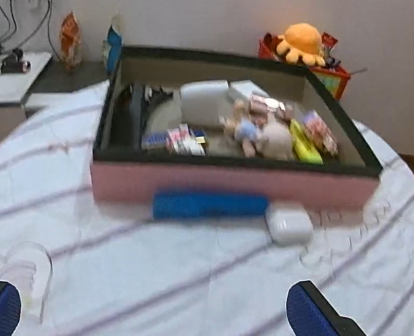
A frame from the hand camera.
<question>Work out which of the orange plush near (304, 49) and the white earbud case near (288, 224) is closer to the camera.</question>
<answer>The white earbud case.</answer>
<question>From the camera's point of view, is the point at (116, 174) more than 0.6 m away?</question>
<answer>No.</answer>
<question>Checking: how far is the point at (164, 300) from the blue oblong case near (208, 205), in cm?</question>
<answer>9.0 cm.</answer>
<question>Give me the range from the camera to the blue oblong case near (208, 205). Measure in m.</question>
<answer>0.275 m.</answer>
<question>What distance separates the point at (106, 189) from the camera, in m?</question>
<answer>0.269 m.</answer>
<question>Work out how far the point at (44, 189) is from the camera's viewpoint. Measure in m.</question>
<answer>0.273 m.</answer>
